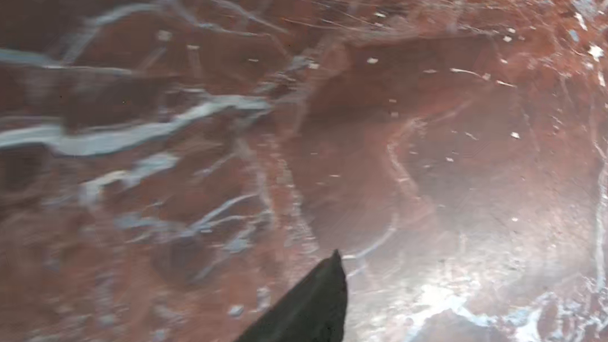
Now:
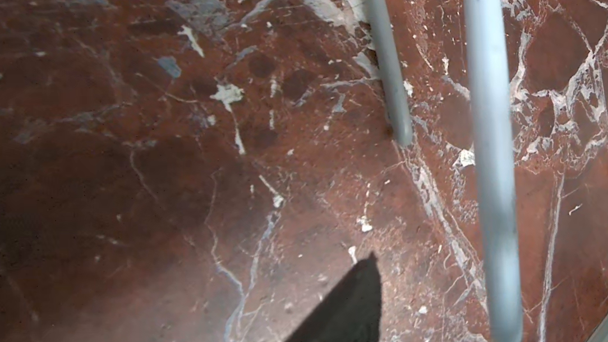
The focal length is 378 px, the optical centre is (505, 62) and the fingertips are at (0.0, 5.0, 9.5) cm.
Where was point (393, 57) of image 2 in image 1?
out of view
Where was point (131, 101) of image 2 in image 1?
[561, 53]
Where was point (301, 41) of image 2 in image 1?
out of view
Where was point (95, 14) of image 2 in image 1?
[547, 8]
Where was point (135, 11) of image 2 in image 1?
[560, 6]
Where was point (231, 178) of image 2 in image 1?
[599, 99]
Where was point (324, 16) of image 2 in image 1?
out of view
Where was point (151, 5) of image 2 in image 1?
[565, 2]
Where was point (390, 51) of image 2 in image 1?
out of view
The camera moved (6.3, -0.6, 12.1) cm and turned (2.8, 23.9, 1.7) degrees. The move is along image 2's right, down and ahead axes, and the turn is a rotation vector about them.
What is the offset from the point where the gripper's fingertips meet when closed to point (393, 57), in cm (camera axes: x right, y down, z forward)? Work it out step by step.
Match in image 1: out of view, so can't triangulate
Depth by eye ~ 19.4 cm
Right of the camera = (x - centre x) * depth / focal length = (393 - 505) * 19.4 / 378 = -5.7 cm
Down from the camera = (y - centre y) * depth / focal length = (57 - 62) * 19.4 / 378 = -0.3 cm
Offset = (right, down, depth) - fingertips = (-5.7, -0.3, 19.4) - (0.0, 5.0, 9.5) = (-5.7, -5.3, 9.9) cm
Between the fingers? no
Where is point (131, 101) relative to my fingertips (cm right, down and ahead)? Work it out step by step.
Match in image 1: (561, 53)
Lens distortion: small
With the camera's turn undone = (561, 53) rotated by (-2.8, -23.9, -1.7) degrees = (400, 72)
Parallax in x = 400 - 131 = 269 px
Pixels from centre = 400 - 505 = -105 px
Depth = (focal length * move right - pixels from centre * move ahead) / parallax = (378 * 6.3 - (-105) * 12.1) / 269 = (2381.4 - (-1270.5)) / 269 = 3651.9 / 269 = 13.6 cm
Right of the camera = (x - centre x) * depth / focal length = (131 - 505) * 13.6 / 378 = -13.5 cm
Down from the camera = (y - centre y) * depth / focal length = (101 - 62) * 13.6 / 378 = 1.4 cm
Offset = (right, down, depth) - fingertips = (-13.5, 1.4, 13.6) - (0.0, 5.0, 9.5) = (-13.5, -3.6, 4.1) cm
Between the fingers? no
